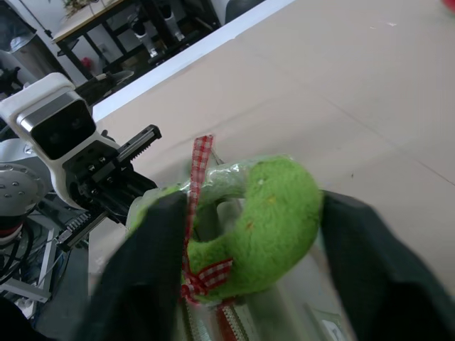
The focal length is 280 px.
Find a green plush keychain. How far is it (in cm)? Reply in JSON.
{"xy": [274, 234], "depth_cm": 8.6}
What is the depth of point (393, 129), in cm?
28.9
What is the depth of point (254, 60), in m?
0.531
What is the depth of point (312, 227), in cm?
8.9
